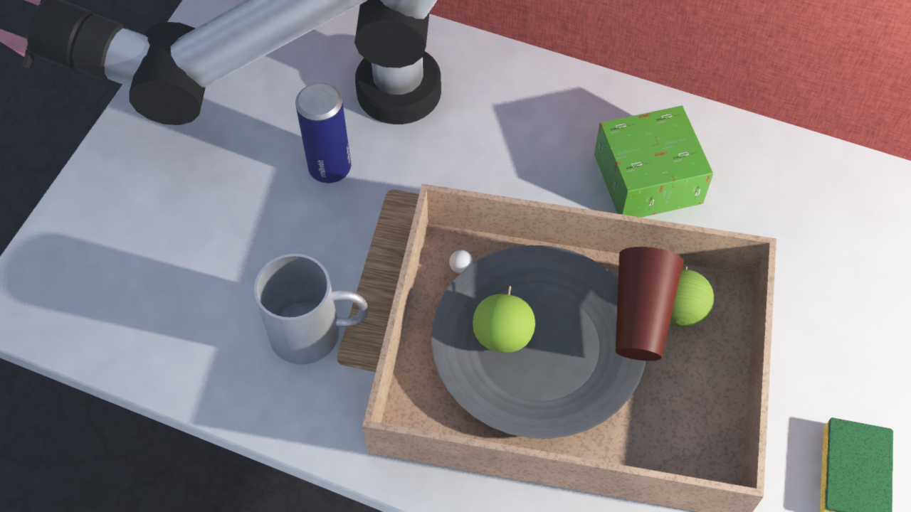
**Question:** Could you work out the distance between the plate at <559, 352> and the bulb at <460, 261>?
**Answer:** They're about 15 cm apart.

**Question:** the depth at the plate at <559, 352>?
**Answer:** 125 cm.

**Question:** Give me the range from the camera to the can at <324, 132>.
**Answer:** The camera is 129 cm from the can at <324, 132>.

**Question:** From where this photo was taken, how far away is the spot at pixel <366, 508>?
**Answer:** I'd estimate 214 cm.

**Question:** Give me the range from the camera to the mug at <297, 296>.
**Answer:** That's 128 cm.

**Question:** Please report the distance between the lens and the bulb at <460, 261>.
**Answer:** It's roughly 129 cm from the lens.

